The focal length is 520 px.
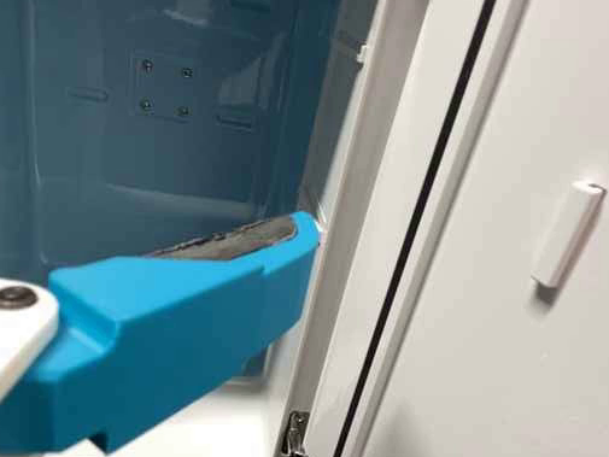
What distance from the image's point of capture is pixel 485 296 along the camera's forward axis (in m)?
0.197

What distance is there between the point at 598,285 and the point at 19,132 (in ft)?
1.358

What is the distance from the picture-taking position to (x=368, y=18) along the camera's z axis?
0.231 meters

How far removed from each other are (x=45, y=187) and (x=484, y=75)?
1.249ft

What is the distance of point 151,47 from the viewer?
411 millimetres

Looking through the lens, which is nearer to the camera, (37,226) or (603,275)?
(603,275)

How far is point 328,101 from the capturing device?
29.5cm

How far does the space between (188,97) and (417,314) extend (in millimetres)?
284

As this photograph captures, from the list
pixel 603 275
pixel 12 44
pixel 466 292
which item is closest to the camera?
pixel 603 275

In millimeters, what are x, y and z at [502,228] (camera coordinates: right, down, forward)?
(70, 0, 189)

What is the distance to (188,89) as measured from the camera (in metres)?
0.426

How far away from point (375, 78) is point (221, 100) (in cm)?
23.2

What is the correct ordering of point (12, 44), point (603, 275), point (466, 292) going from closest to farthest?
point (603, 275)
point (466, 292)
point (12, 44)

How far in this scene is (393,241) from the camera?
23.4cm

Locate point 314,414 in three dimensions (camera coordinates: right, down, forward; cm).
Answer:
(0.6, 11.1, 31.1)

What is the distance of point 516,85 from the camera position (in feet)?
0.592

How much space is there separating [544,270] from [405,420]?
0.106 meters

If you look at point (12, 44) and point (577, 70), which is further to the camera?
point (12, 44)

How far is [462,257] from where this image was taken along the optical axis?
20.6 centimetres

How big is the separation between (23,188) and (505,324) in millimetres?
398

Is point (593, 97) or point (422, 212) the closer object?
point (593, 97)

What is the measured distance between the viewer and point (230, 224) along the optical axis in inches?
18.78

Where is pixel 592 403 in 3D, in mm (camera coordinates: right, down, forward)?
(87, 53, 161)
